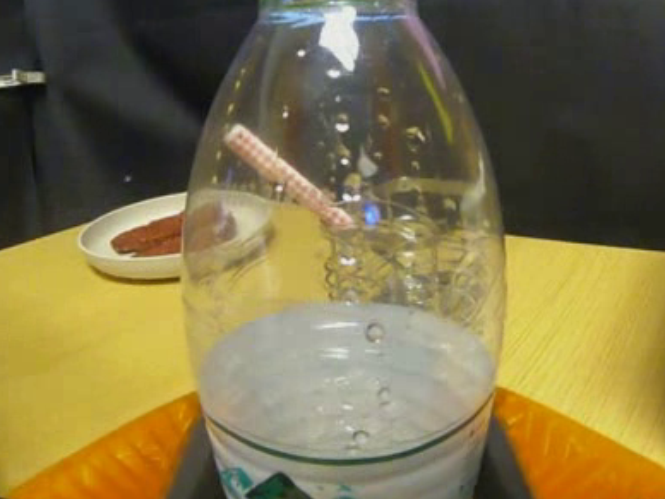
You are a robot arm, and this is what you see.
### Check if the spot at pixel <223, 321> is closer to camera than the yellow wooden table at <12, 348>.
yes

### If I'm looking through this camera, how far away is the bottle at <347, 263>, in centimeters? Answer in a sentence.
The bottle at <347, 263> has a depth from the camera of 9.1 centimeters.

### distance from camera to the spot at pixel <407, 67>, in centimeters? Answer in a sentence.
Relative to the camera, the spot at pixel <407, 67> sits at a depth of 9.0 centimeters.

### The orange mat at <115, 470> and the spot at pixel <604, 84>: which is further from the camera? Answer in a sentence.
Of the orange mat at <115, 470> and the spot at pixel <604, 84>, the one sitting further away is the spot at pixel <604, 84>.

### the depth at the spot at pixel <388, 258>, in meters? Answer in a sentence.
Along the camera's viewing axis, the spot at pixel <388, 258> is 0.091 meters out.

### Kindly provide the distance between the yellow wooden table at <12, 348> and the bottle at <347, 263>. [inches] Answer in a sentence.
The straight-line distance between the yellow wooden table at <12, 348> and the bottle at <347, 263> is 15.8 inches.

